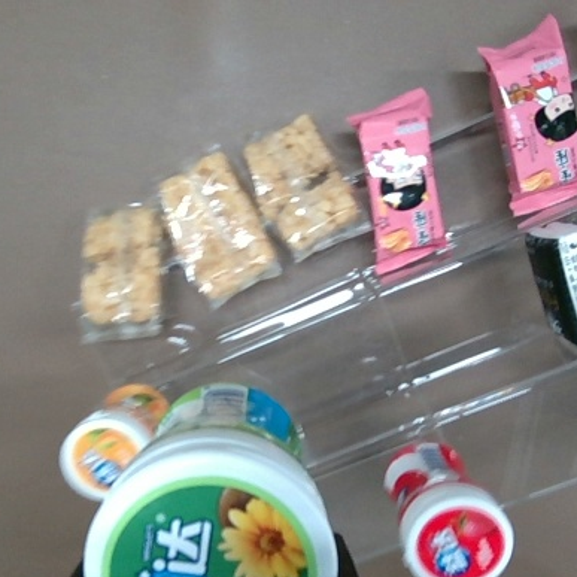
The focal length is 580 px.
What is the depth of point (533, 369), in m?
0.507
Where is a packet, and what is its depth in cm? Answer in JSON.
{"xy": [531, 88], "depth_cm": 39.5}
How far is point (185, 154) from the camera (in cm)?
47.8
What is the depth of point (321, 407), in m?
0.522
